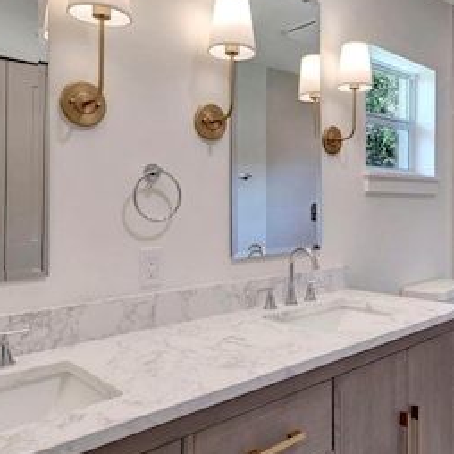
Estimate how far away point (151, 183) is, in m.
1.524
